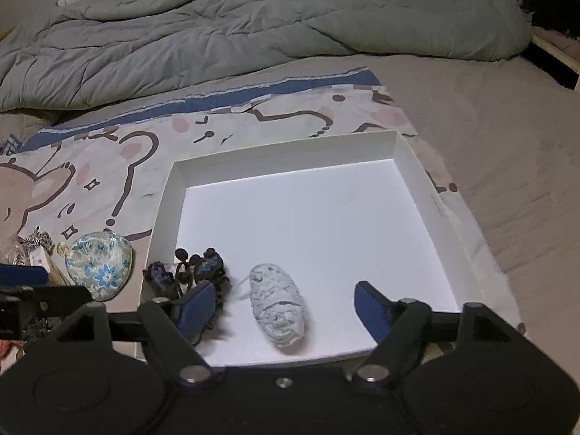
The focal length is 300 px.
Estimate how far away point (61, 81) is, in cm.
58.2
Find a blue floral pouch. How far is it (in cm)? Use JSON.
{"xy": [100, 271], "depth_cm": 31.3}
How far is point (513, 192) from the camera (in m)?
0.385
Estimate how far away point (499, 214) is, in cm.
36.4
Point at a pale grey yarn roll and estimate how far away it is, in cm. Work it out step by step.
Pixel: (277, 303)
Opposite edges: (252, 311), (302, 298)
Apparent size = √((302 - 252)² + (311 - 298)²) = 52 px
True size ≈ 4.6 cm
Distance = focal length × true size / apparent size = 300 × 4.6 / 52 = 26.5 cm
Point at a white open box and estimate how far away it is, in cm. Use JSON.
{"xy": [419, 173], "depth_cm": 34.8}
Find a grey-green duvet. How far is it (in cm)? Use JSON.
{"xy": [259, 18], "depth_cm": 65.8}
